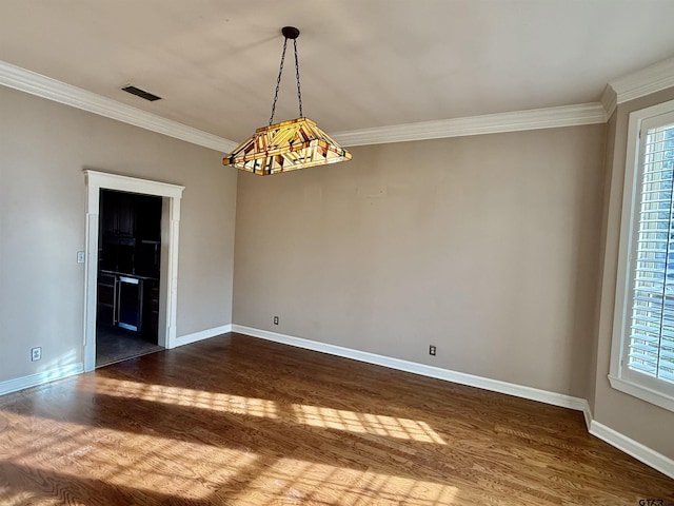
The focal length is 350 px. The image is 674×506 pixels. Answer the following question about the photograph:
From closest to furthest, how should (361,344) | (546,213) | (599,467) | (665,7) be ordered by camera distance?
(665,7) < (599,467) < (546,213) < (361,344)

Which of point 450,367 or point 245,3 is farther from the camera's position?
point 450,367

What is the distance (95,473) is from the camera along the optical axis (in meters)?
2.20

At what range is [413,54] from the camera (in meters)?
2.53

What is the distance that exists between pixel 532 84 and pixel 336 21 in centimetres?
180

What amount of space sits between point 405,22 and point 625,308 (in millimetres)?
2651

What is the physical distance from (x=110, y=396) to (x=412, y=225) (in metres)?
3.52

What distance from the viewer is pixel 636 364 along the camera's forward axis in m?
2.63

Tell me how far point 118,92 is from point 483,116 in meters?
3.69

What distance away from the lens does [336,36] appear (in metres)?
2.32

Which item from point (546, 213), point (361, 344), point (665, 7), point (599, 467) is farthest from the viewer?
point (361, 344)

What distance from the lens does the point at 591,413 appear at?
3018 mm

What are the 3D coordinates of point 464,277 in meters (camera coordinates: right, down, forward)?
(1.41, 0.27, 3.88)

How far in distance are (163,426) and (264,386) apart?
1.05 m

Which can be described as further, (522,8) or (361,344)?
(361,344)

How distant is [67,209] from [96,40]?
5.74 ft

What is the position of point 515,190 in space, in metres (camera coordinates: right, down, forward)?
(1.84, -0.65, 3.63)

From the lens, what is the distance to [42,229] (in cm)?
334

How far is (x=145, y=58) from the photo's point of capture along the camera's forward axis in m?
2.74

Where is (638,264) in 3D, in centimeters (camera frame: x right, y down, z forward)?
(229, 8, 266)

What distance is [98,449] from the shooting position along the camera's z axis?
245 cm

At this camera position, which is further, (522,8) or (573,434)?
(573,434)

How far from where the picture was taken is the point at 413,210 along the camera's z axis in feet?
13.6
